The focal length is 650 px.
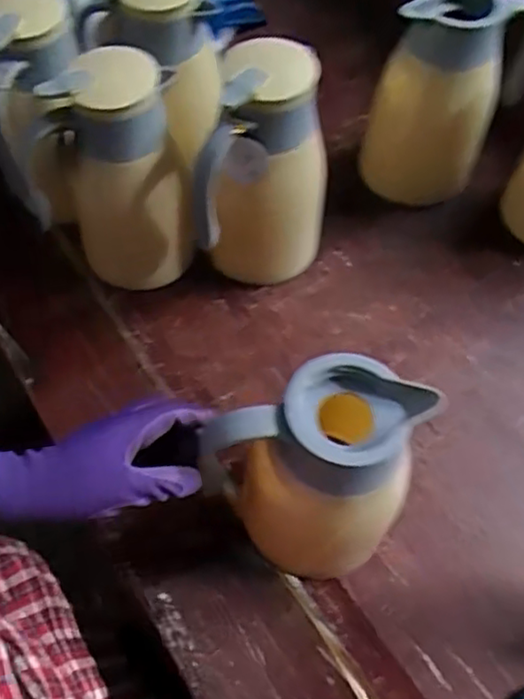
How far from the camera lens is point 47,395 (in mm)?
721

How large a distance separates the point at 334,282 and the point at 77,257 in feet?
1.113

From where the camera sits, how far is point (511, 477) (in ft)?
2.257

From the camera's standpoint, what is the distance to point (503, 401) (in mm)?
725

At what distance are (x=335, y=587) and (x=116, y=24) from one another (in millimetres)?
647

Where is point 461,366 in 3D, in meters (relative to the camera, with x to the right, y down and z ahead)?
(0.221, 0.020, 0.744)

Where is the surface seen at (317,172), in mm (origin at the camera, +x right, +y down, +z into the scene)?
(55, -181, 677)

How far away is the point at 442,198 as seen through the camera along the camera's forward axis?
0.852 metres

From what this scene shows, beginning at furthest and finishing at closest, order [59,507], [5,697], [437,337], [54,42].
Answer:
[437,337] > [54,42] > [59,507] > [5,697]

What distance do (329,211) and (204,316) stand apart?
0.696ft

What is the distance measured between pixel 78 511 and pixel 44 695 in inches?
4.98

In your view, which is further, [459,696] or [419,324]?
[419,324]

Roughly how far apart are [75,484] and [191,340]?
32.4cm

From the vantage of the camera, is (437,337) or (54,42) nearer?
(54,42)

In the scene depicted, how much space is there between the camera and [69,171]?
0.685m

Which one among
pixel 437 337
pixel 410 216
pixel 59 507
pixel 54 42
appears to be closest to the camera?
pixel 59 507

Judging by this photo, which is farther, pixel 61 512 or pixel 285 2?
pixel 285 2

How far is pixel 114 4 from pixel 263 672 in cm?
70.2

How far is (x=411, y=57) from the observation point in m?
0.717

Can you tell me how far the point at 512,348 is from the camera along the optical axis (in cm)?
76.0

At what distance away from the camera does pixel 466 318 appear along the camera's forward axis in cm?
77.2

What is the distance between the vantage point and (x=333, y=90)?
37.46 inches

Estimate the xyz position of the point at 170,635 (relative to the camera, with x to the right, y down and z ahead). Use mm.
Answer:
(-85, 265, 591)
